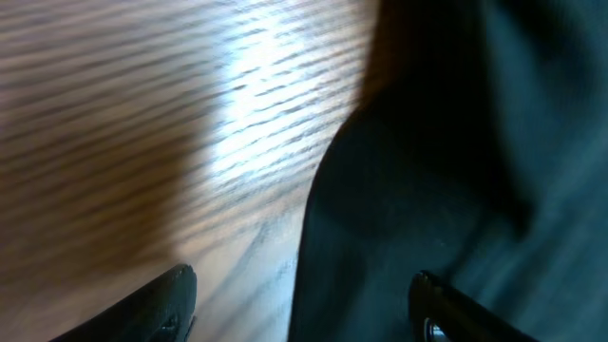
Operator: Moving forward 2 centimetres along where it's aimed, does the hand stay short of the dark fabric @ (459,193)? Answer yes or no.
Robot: yes
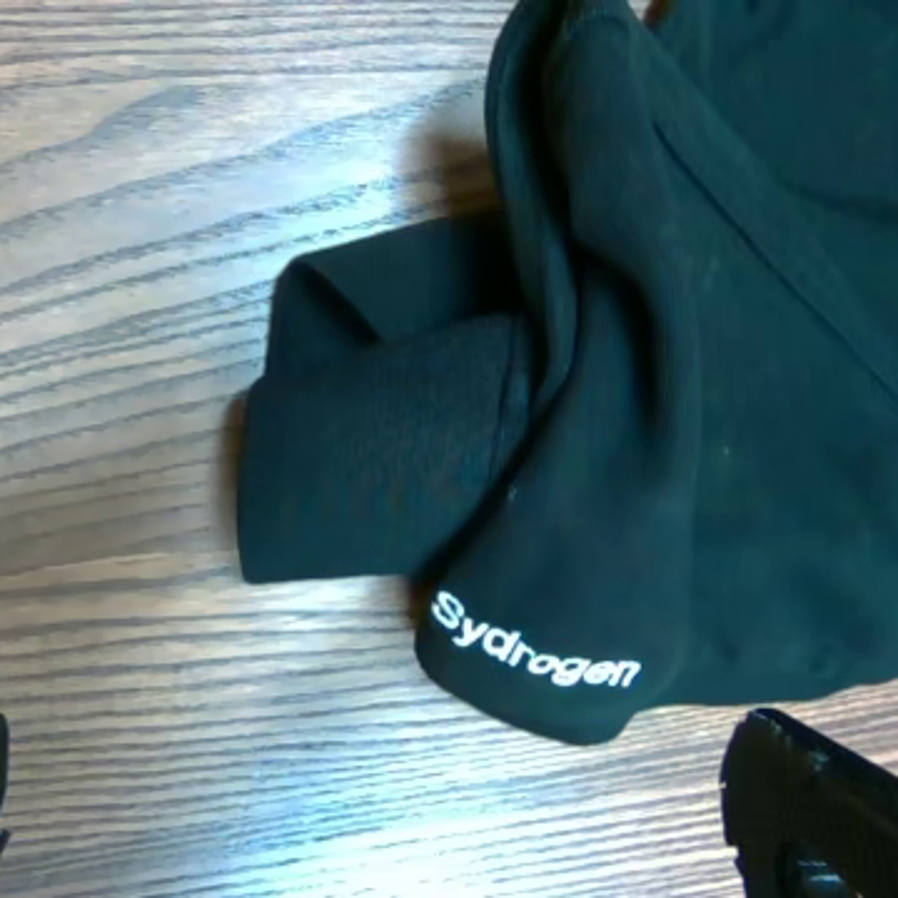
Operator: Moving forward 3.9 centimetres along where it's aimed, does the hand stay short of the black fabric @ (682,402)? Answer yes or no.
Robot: yes
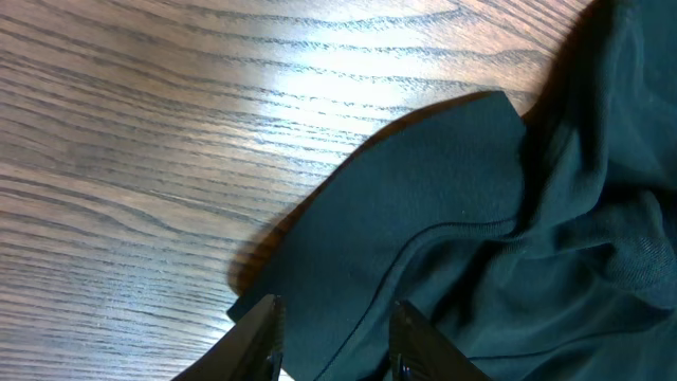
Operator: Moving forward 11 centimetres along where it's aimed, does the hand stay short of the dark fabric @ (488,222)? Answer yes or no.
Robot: no
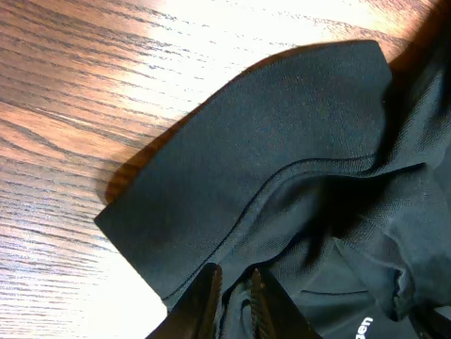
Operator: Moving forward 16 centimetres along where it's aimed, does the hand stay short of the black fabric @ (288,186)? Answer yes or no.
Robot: no
